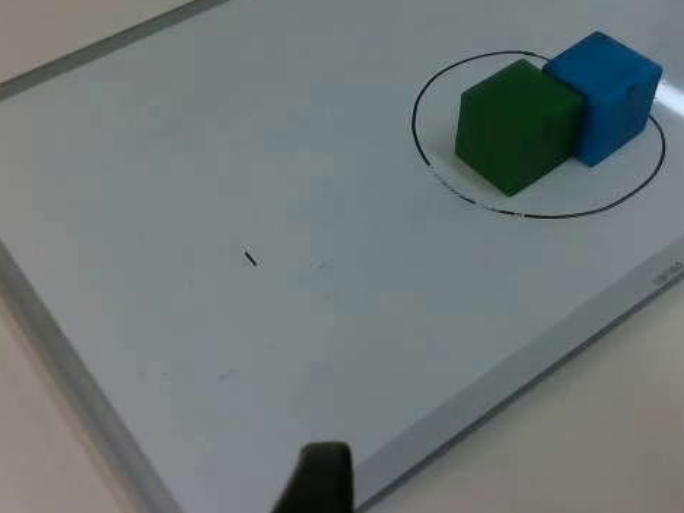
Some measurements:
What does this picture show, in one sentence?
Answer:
It shows a green cube and a blue cube next to each other on a whiteboard, at a hand-drawn black circle.
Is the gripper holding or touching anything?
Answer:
Nothing that can be seen.
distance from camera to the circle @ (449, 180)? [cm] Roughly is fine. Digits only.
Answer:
54
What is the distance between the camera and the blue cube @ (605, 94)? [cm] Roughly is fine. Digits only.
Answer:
51
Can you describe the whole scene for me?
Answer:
A whiteboard with a grey frame lies on a pale surface. Near its upper right, a green cube and a blue cube sit side by side at a circle drawn in black. A few small dark marks are on the rest of the board, and a dark shape pokes in at the bottom edge.
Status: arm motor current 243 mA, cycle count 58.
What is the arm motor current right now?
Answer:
243 mA
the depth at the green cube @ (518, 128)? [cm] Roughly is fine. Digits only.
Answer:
50
